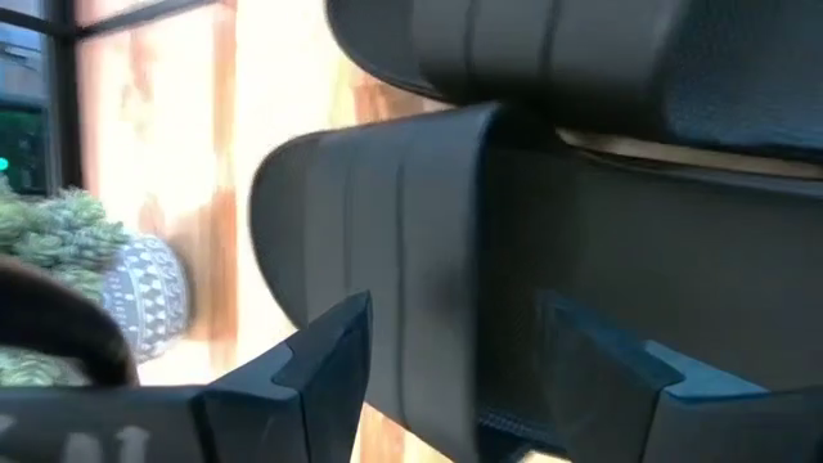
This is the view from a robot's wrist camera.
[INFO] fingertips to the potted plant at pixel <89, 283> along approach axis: 10.6cm.
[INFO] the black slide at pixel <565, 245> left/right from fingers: 3.6cm right.
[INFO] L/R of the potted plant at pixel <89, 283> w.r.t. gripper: Left.
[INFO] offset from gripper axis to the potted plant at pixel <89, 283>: 18.9cm left, 4.7cm down.
